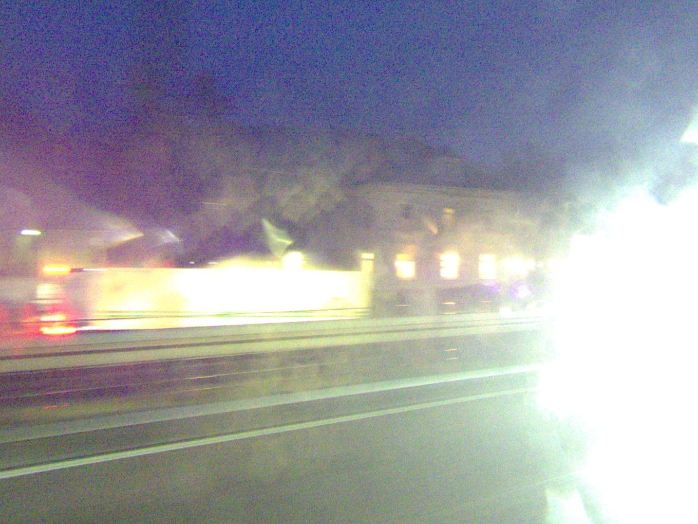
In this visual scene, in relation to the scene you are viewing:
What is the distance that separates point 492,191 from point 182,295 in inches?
1204

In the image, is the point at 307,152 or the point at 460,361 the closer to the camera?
the point at 460,361

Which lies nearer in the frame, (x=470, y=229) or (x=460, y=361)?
(x=460, y=361)

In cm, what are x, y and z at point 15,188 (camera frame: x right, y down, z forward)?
(-4843, -1025, 7430)

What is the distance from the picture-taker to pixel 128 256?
2494cm

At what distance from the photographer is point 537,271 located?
78206mm

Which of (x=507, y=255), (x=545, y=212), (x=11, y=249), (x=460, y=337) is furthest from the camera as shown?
(x=545, y=212)

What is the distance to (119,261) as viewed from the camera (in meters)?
24.9

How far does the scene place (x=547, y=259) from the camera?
5198cm

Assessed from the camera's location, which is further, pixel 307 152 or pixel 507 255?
pixel 507 255

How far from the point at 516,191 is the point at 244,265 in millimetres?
29484

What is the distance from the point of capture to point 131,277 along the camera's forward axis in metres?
25.0

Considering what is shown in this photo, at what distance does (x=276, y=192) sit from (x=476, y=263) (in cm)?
2488

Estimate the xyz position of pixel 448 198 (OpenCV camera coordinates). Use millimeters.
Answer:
(8715, -5250, 43654)

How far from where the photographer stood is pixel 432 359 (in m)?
7.66

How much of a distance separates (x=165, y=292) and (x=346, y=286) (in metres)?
17.6

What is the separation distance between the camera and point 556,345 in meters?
8.90

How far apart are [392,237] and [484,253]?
10008 millimetres

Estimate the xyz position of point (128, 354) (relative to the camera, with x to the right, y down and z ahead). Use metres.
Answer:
(-10.68, 4.30, 24.84)

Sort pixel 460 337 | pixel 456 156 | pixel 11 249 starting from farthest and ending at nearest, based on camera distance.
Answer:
pixel 456 156 → pixel 11 249 → pixel 460 337

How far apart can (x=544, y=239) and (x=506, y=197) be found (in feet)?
28.2

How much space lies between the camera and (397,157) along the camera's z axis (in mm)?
43613

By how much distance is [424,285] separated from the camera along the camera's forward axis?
125ft
